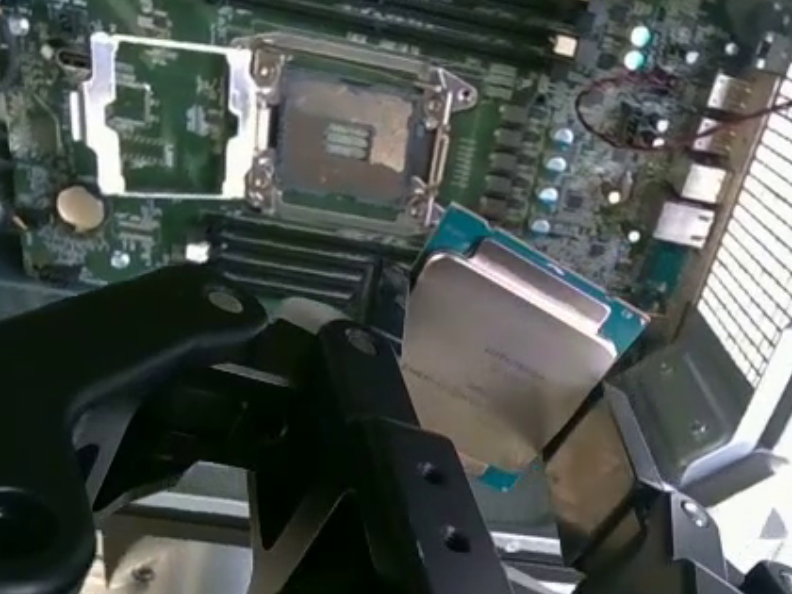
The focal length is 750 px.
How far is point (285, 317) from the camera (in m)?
0.119
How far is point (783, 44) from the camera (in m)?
0.285
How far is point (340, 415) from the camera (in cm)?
9.4
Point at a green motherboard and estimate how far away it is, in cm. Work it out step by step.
Pixel: (425, 65)
Edges: (8, 120), (693, 120)
Size in the image = 693 - 8 = 685 px
Physical size ≈ 29.4 cm
Depth = focal length × physical size / size in the image = 750 × 29.4 / 685 = 32.2 cm
